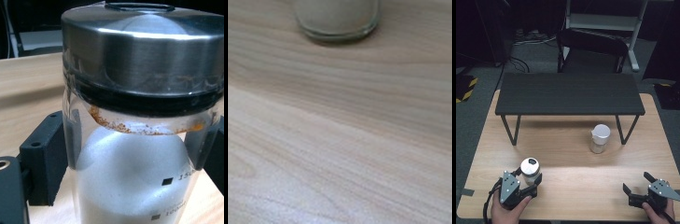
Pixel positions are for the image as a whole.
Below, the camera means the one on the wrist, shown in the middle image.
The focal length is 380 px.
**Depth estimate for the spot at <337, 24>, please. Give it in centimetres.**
24.2 cm.

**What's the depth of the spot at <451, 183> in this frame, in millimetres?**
162 mm.

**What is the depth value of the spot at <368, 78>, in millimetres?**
224 mm.

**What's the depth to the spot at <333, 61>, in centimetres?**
24.0 cm.

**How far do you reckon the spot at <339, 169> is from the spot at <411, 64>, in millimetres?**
96 mm.

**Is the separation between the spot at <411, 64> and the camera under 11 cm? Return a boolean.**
False

